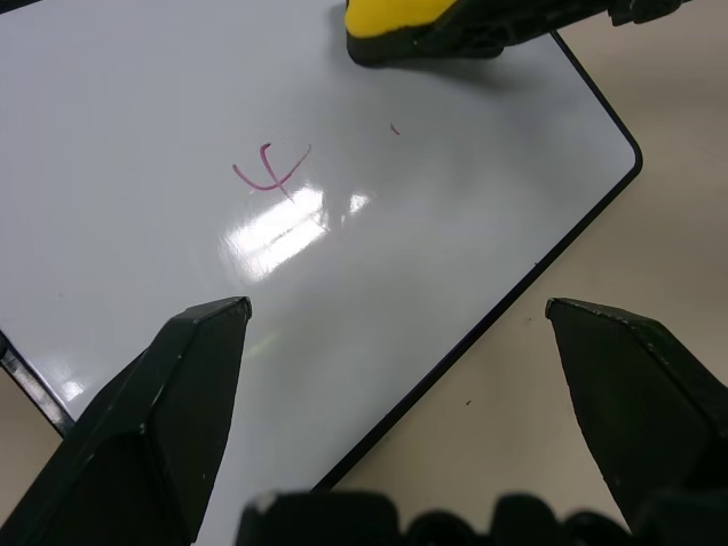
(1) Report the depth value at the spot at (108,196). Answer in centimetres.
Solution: 15.1 centimetres
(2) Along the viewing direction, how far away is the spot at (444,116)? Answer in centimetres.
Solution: 20.3 centimetres
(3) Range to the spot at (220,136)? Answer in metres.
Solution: 0.168 metres
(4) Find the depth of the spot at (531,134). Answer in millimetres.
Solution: 218 millimetres
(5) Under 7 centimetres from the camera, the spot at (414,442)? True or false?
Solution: False
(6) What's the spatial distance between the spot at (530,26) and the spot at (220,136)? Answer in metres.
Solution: 0.120 metres
